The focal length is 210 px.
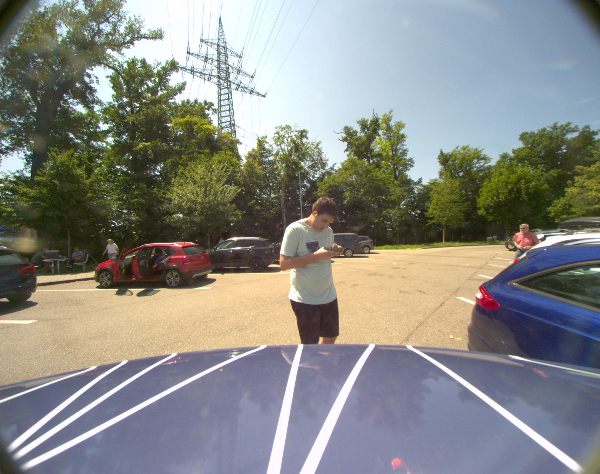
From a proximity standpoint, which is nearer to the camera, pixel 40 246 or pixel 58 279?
pixel 58 279

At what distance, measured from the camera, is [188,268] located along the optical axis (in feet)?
23.1

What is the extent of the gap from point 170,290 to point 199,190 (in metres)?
12.0

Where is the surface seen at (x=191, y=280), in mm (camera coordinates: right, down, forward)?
(-3597, 1353, 6934)

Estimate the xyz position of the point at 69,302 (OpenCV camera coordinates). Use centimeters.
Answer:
(-673, 183, 611)

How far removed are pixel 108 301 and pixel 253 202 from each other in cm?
1736

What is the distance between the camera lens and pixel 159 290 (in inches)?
282

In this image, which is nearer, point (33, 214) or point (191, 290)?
point (191, 290)

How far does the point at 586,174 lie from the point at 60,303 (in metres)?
28.1

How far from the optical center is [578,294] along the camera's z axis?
127cm

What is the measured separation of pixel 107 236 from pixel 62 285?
1357 cm

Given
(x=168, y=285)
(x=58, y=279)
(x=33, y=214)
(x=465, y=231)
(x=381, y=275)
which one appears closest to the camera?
(x=168, y=285)

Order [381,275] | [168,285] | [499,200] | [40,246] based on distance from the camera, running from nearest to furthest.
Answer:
[168,285] → [381,275] → [40,246] → [499,200]

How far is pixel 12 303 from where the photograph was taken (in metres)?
5.45

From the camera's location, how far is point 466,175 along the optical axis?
37084 millimetres

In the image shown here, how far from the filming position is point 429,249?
20369mm

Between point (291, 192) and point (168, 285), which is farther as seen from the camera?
point (291, 192)

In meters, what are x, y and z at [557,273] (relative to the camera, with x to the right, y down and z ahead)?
(1.80, 0.24, 1.48)

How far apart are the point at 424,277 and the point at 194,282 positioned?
345 inches

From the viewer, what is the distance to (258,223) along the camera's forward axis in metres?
24.2

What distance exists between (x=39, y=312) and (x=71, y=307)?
1.76 feet

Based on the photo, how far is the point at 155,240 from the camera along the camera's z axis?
65.9 feet

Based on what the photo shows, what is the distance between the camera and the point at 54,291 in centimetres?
743
